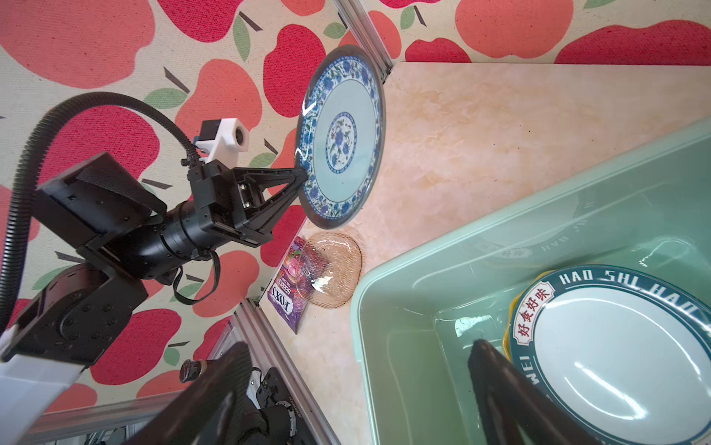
**If the hand sits mid-frame, which side of it, right or left, has less room to spare because of the mint-green plastic bin located at 628,215?**
Right

**Which side of the mint-green plastic bin located at 628,215 would you tap to send it toward the middle of the picture, right or left?**
Right

